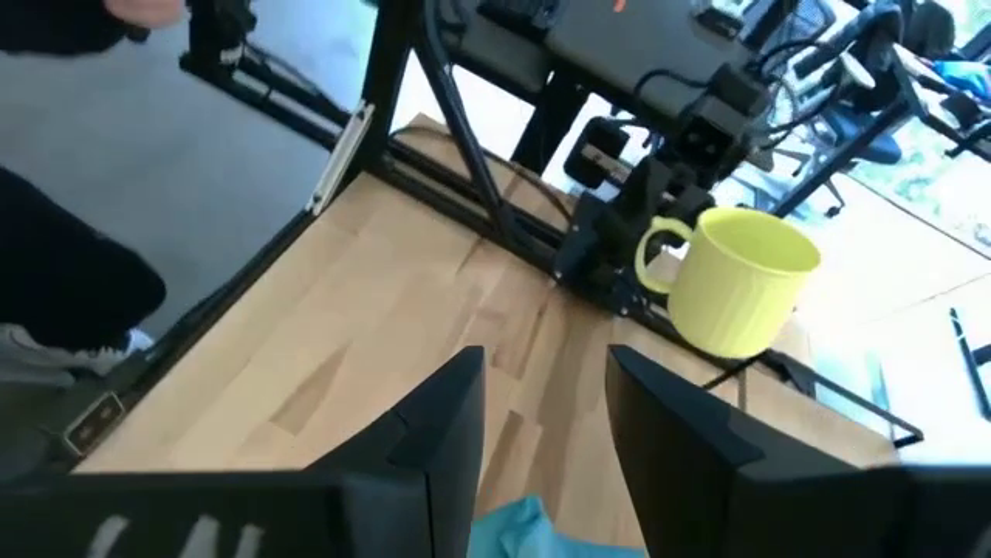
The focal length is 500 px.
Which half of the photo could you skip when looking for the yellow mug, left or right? left
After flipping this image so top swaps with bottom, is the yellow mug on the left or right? right
